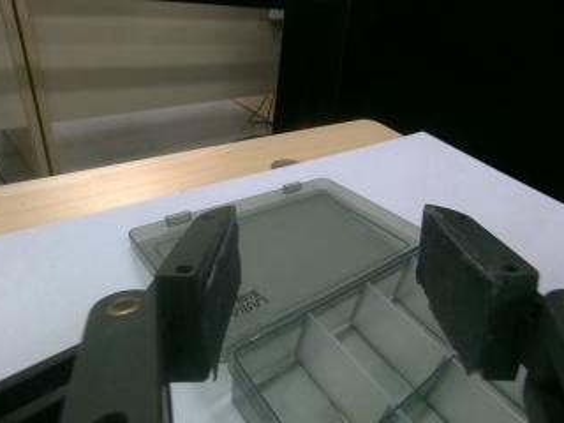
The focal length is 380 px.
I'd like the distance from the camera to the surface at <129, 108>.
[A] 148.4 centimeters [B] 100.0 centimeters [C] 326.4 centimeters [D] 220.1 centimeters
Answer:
[A] 148.4 centimeters
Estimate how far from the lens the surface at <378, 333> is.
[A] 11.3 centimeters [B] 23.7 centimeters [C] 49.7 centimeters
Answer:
[B] 23.7 centimeters
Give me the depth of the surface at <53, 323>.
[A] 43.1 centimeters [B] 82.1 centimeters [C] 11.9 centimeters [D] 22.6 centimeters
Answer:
[D] 22.6 centimeters
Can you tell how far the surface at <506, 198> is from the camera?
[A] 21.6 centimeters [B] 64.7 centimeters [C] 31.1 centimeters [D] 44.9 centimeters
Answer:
[D] 44.9 centimeters
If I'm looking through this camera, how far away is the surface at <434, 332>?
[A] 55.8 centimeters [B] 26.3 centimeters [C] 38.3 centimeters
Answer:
[B] 26.3 centimeters
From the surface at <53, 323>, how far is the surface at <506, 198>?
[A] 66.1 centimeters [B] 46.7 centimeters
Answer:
[B] 46.7 centimeters
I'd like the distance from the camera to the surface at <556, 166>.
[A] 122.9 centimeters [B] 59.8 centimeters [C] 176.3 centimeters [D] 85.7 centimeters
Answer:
[D] 85.7 centimeters
